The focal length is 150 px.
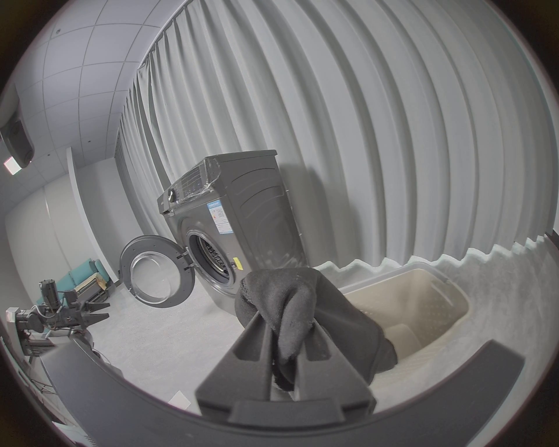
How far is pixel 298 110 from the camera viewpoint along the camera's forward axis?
68.6 centimetres

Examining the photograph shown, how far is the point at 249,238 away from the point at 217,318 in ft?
2.573

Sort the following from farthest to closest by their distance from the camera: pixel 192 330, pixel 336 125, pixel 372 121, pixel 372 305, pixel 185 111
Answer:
1. pixel 185 111
2. pixel 192 330
3. pixel 336 125
4. pixel 372 121
5. pixel 372 305

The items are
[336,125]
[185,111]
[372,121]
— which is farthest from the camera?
[185,111]

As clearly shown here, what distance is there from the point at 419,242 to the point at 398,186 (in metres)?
0.393

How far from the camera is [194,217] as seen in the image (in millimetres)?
542

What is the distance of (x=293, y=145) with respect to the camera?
2.720 ft

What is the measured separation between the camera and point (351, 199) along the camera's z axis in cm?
84.9

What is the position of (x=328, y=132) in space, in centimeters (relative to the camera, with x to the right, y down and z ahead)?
(26.1, -48.8, 72.2)

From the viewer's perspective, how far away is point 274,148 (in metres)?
0.814

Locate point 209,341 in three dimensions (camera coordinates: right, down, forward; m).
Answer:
(-0.427, 0.714, 0.712)

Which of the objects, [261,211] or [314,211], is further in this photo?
[314,211]

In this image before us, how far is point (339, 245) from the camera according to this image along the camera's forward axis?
0.924m

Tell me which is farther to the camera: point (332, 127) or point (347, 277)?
point (347, 277)

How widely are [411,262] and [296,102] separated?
116.4cm

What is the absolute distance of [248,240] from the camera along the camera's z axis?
1.626ft

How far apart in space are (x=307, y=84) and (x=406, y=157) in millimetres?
628

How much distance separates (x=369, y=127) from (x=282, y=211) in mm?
603

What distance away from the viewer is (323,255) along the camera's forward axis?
1067 millimetres

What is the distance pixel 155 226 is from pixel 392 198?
320.7 centimetres

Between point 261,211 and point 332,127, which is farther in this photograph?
point 332,127

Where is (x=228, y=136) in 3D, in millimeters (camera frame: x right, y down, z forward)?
(-372, -625, 964)

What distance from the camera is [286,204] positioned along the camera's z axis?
2.401 ft
